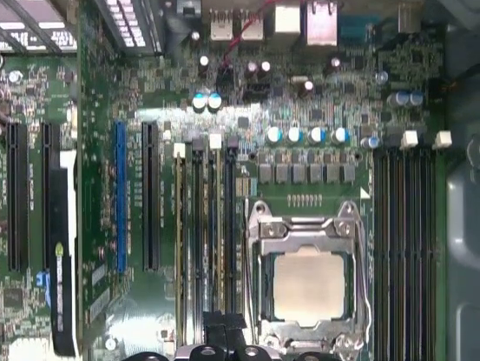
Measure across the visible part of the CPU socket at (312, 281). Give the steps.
Real span ≈ 7.6 cm
Opposite edges: (244, 281), (366, 281)
Apparent span = 366 - 244 = 122 px
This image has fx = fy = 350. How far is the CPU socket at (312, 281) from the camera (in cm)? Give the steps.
Depth = focal length × real span / apparent span = 350 × 7.6 / 122 = 21.8 cm
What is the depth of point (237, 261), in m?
0.214
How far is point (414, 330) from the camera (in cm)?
21.2
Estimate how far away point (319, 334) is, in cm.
20.9
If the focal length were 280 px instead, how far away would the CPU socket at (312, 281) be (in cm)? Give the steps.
Depth = focal length × real span / apparent span = 280 × 7.6 / 122 = 17.4 cm
